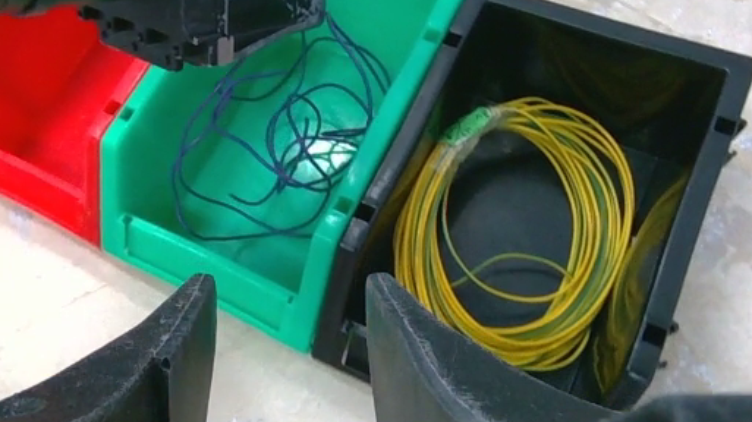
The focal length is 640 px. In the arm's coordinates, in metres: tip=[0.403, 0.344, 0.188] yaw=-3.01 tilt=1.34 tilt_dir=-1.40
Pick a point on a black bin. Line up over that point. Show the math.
Black bin: at (705, 182)
Spot straight below the gripper: (358, 403)
Gap right in the image ≈ 0.140 m
Gap up in the image ≈ 0.062 m
Image right, in the arm's axes = (cos(yaw), sin(yaw)) = (cos(-3.01), sin(-3.01)) = (-0.991, -0.131)
Image up, in the arm's axes = (-sin(yaw), cos(yaw)) = (0.131, -0.991)
Move = gap right * image right + gap up * image up = 0.140 * (-0.991, -0.131) + 0.062 * (0.131, -0.991) = (-0.131, -0.080) m
Goal = tip + move = (0.403, 0.344) + (-0.131, -0.080) = (0.272, 0.264) m
Length of the move = sqrt((-0.131)^2 + (-0.080)^2) = 0.153 m
Lined up before the move (within 0.02 m)? 0.153 >= 0.02, so no
